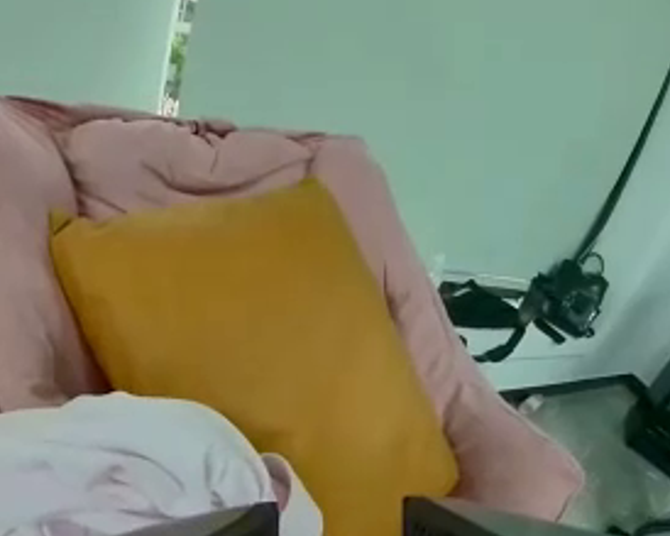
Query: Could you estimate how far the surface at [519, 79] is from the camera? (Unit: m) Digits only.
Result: 0.989
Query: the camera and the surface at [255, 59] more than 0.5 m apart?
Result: Yes
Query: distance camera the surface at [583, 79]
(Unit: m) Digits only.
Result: 1.070
